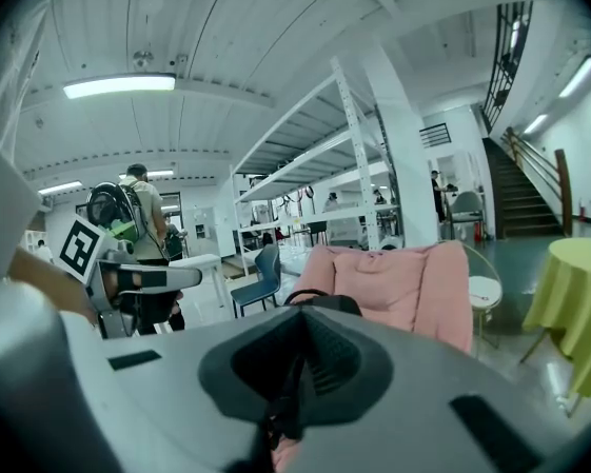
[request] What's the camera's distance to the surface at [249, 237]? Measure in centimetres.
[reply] The depth is 524.9 centimetres.
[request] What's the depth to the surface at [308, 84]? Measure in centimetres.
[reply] Roughly 139.9 centimetres from the viewpoint.
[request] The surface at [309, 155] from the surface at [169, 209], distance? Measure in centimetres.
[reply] Roughly 488.1 centimetres in a straight line.
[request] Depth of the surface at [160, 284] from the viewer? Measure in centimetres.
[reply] That's 16.3 centimetres.
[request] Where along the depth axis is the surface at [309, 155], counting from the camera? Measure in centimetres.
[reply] Around 97.7 centimetres.
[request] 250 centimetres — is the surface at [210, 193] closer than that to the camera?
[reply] nope
